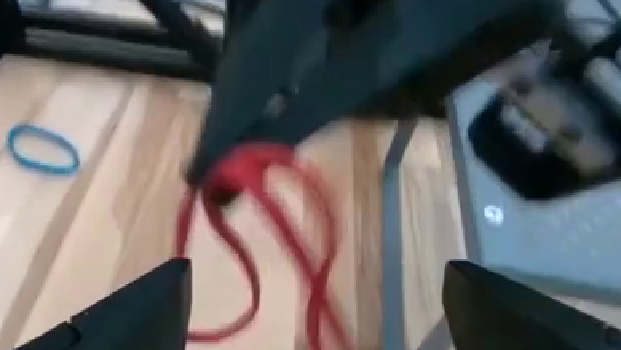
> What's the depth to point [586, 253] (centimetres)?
24.2 cm
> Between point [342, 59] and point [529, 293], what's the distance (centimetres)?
5.3 cm
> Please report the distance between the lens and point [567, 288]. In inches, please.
9.1 in
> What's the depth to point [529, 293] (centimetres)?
8.9 cm
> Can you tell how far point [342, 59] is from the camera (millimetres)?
99 mm
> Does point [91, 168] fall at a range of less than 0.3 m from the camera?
No
